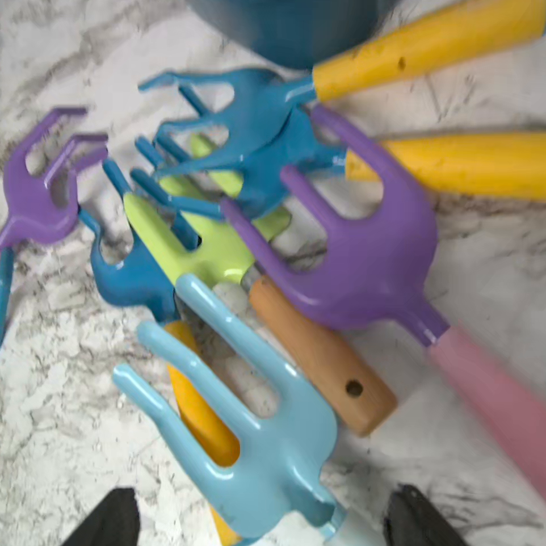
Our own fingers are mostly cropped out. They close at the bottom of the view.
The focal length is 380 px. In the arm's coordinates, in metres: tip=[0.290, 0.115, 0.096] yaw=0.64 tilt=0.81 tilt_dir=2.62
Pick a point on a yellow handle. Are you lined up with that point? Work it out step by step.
Yellow handle: at (501, 19)
Going straight down, the gripper lands at: (324, 474)
Error right in the image ≈ 0.085 m
Error up in the image ≈ 0.177 m
Image right, in the arm's axes = (cos(yaw), sin(yaw)) = (cos(0.64), sin(0.64)) = (0.802, 0.597)
Image up, in the arm's axes = (-sin(yaw), cos(yaw)) = (-0.597, 0.802)
Move = error right · image right + error up · image up = 0.085 · (0.802, 0.597) + 0.177 · (-0.597, 0.802) = (-0.037, 0.193) m
Goal = tip + move = (0.290, 0.115) + (-0.037, 0.193) = (0.253, 0.308) m
Distance to move = √((-0.037)² + 0.193²) = 0.197 m
Lined up (within 0.02 m)? 0.197 ≥ 0.02, so no
